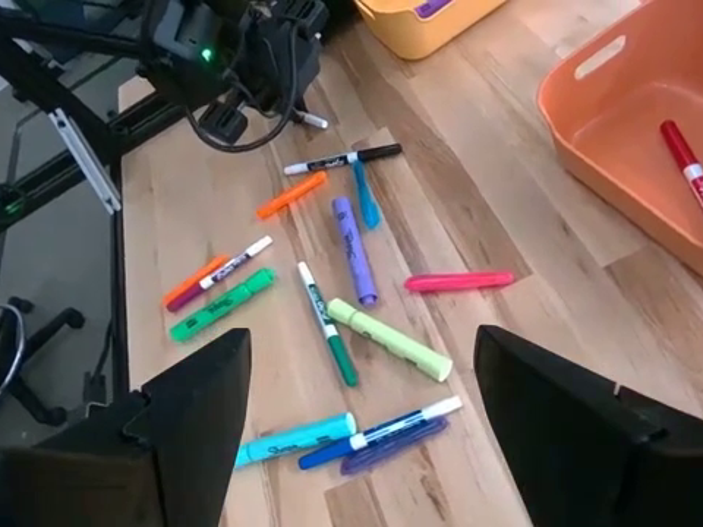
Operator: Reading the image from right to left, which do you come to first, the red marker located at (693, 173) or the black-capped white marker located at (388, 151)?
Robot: The red marker
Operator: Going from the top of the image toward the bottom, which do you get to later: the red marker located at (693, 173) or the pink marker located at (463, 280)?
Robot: The pink marker
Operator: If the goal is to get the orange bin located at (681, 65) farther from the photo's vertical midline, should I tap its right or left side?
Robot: Left
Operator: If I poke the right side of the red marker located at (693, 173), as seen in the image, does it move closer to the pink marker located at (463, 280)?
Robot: Yes
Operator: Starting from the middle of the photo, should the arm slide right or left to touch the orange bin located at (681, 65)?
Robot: Right
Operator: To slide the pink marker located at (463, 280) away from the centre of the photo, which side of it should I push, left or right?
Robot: Left
